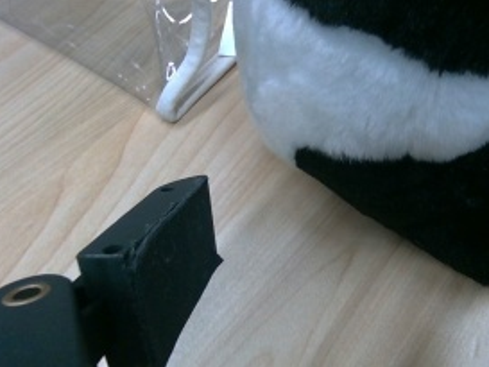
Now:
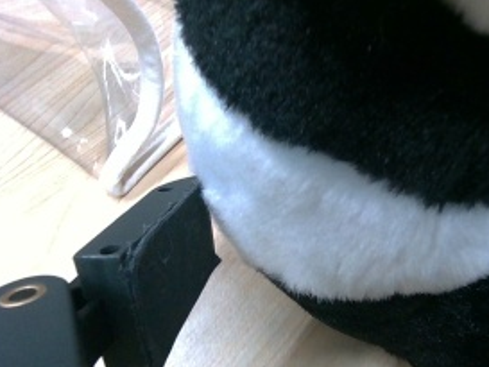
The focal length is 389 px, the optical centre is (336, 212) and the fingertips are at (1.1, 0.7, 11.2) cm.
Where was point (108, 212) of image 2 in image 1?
[161, 138]
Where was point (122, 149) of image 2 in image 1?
[173, 84]
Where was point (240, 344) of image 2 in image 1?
[280, 230]
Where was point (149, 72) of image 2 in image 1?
[199, 12]
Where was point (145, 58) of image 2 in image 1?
out of view
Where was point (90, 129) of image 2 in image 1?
[144, 70]
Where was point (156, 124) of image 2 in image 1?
[204, 60]
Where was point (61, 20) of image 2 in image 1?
out of view
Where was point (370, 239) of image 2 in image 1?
[391, 97]
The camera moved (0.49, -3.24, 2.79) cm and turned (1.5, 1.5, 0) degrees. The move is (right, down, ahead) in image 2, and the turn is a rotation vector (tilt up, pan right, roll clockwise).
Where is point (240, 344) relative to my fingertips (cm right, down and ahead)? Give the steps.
In image 1: (280, 230)
Lens distortion: small
Corrected for the turn = (280, 230) rotated by (-1.5, -1.5, 0) degrees = (269, 240)
Shift in y = 240 - 344 = -104 px
Pixels from centre = 240 - 212 = 28 px
Depth = (focal length · move down - pixels from centre · move ahead) / shift = (389 · (-3.24) - 28 · 2.79) / (-104) = (-1260.36 - 78.12) / (-104) = -1338.48 / (-104) = 12.9 cm
Right of the camera = (x - centre x) · depth / focal length = (240 - 336) · 12.9 / 389 = -3.2 cm
Down from the camera = (y - centre y) · depth / focal length = (344 - 212) · 12.9 / 389 = 4.4 cm
From the fingertips = (right, down, depth) - fingertips = (-3.2, 4.4, 12.9) - (1.1, 0.7, 11.2) = (-4.3, 3.7, 1.7) cm
Would the fingertips close on that exact spot? no
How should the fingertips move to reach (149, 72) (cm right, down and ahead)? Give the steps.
In image 1: (199, 12)
Lens distortion: small
Corrected for the turn = (199, 12) rotated by (-1.5, -1.5, 0) degrees = (189, 23)
Shift in y = 23 - 72 = -49 px
Pixels from centre = 23 - 212 = -189 px
Depth = (focal length · move down - pixels from centre · move ahead) / shift = (389 · (-3.24) - (-189) · 2.79) / (-49) = (-1260.36 - (-527.31)) / (-49) = -733.05 / (-49) = 15.0 cm
Right of the camera = (x - centre x) · depth / focal length = (149 - 336) · 15.0 / 389 = -7.2 cm
Down from the camera = (y - centre y) · depth / focal length = (72 - 212) · 15.0 / 389 = -5.4 cm
From the fingertips = (right, down, depth) - fingertips = (-7.2, -5.4, 15.0) - (1.1, 0.7, 11.2) = (-8.3, -6.1, 3.8) cm
Would the fingertips close on that exact spot? no
